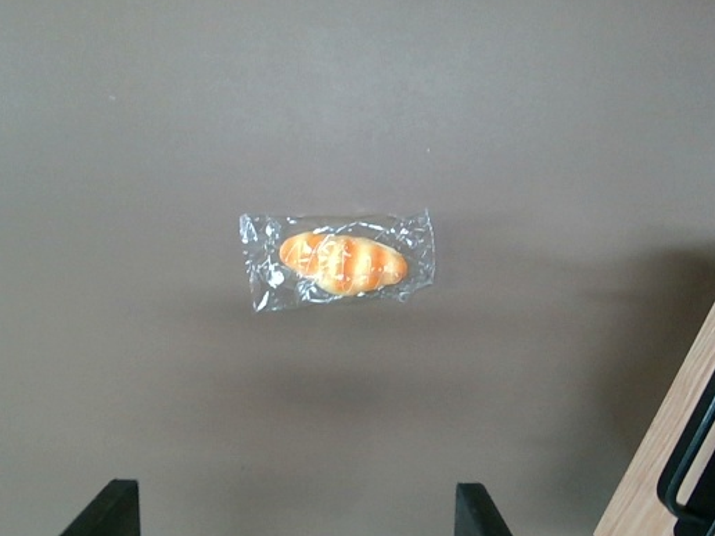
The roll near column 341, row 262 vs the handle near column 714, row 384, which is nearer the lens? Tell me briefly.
The handle is nearer.

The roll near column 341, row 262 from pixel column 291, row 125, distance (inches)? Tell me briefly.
Around 5.9 inches, point to point.

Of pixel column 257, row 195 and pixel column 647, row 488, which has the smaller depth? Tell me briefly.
Pretty sure it's pixel column 647, row 488.

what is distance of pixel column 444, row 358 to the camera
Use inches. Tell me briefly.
23.4 inches from the camera.

